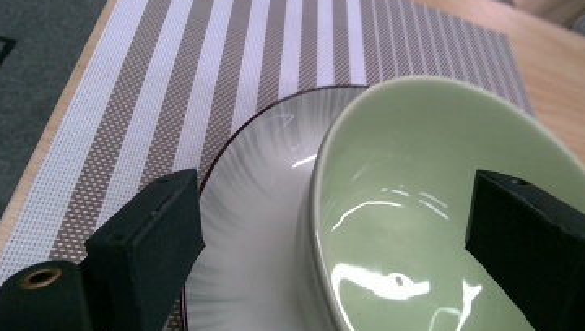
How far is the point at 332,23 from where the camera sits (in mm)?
241

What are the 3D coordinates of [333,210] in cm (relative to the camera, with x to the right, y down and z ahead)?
(1.9, 2.1, 16.3)

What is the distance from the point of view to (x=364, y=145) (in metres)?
0.14

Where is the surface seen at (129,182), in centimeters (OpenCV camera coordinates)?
(-6.8, 0.7, 14.9)

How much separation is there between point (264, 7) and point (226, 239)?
15.9 centimetres

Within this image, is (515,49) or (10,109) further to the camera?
(10,109)

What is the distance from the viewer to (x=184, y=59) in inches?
7.39

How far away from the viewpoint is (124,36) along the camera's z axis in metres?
0.18

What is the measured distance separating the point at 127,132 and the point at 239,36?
8.9cm

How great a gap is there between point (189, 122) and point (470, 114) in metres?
0.12

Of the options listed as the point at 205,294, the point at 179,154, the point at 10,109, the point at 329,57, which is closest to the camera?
the point at 205,294

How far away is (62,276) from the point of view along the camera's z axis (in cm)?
6.2

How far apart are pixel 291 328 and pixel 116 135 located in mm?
111

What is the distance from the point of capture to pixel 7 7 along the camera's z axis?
0.91 meters

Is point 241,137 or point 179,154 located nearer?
point 241,137

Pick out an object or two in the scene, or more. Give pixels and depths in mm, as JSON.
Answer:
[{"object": "green bowl", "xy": [447, 219], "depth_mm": 170}, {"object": "striped placemat", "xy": [203, 65], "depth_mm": 190}, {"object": "white plate", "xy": [260, 219], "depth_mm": 149}]

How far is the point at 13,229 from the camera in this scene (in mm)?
129

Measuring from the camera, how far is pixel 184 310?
104mm
